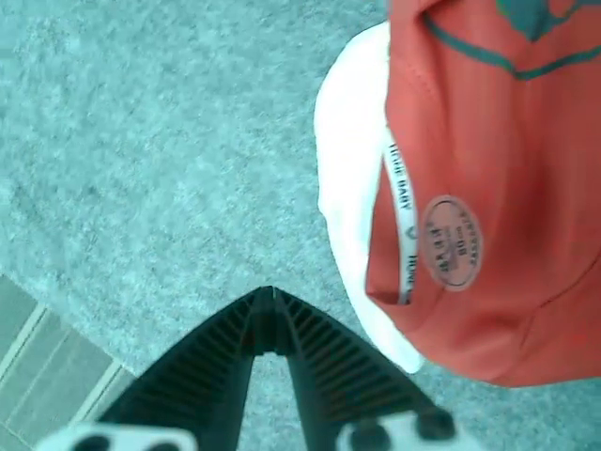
how far is the white cloth at (349, 179) from the grey table at (161, 141) in real life
Give it in centimeters. Number only.
10.8
how far is the round sticker at (455, 242) from the point at (525, 300) in real life
Give it in centimeters. Number only.
5.4
how far is the red shirt at (488, 141) from the point at (126, 60) in real life
Give it in centimeters. Number only.
18.6
how far is the point at (478, 160) from the point at (335, 412) in real life
Give it in centimeters. Number only.
11.9
how far is the point at (412, 222) from the point at (369, 174) in real life
Give it in centimeters. Number only.
3.1
Let me know the depth of the point at (525, 300). Give it in centimeters. Number only.
18.7
